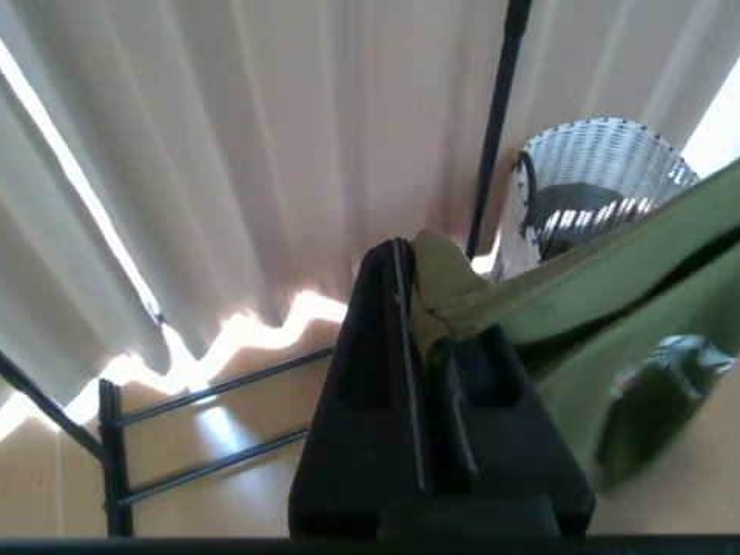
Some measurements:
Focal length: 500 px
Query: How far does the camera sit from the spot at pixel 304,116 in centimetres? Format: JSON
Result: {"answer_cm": 81.8}
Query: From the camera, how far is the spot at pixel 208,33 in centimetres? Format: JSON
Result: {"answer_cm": 67.0}
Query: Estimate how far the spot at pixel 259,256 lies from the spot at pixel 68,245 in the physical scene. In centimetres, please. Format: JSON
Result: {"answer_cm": 32.4}
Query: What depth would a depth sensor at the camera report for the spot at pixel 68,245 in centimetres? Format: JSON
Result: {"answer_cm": 83.6}
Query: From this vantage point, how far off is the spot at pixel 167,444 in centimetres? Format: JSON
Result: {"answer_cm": 104.6}
